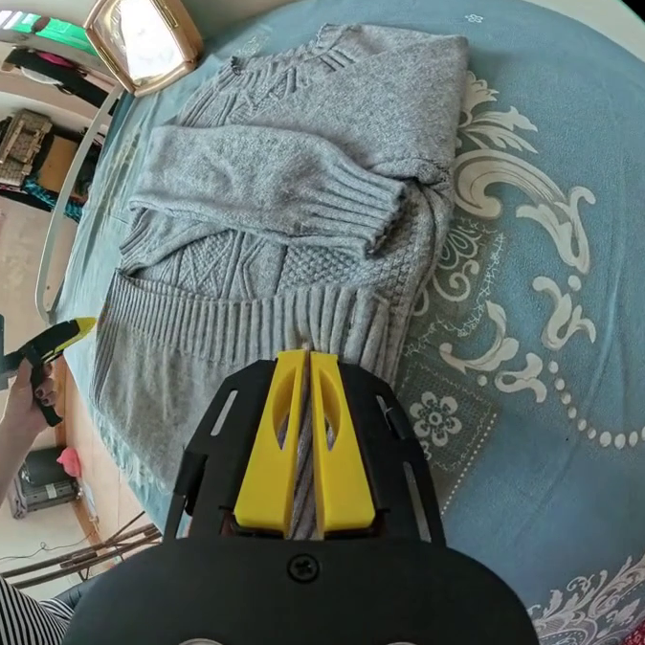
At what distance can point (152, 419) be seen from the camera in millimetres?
296

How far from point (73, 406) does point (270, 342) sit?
364.7cm

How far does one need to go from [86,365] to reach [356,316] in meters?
0.68

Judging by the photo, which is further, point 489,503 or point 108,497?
point 108,497

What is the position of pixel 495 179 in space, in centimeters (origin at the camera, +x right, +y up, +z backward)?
(14.0, 12.0, -17.9)

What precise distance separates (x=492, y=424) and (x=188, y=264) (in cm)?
36.3

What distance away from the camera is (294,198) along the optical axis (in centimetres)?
22.9

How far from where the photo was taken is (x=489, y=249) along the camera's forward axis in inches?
7.08

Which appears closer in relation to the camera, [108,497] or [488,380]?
[488,380]

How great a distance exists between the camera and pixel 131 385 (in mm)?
328

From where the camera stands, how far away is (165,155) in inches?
14.10

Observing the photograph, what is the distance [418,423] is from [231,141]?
0.36 meters

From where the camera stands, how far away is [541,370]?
0.500ft

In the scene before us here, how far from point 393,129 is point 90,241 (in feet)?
2.61

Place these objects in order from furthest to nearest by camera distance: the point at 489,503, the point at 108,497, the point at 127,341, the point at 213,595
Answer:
the point at 108,497 > the point at 127,341 > the point at 489,503 > the point at 213,595

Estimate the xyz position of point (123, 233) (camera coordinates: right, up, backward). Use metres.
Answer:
(-0.407, 0.200, -0.454)

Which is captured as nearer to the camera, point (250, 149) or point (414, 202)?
point (414, 202)

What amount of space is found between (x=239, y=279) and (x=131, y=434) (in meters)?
0.28

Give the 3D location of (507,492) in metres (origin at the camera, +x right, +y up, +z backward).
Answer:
(0.143, -0.120, -0.146)

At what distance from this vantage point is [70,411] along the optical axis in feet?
7.45

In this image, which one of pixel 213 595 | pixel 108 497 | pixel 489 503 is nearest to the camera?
pixel 213 595

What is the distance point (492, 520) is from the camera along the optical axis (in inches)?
5.72

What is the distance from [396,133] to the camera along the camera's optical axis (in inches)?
7.37
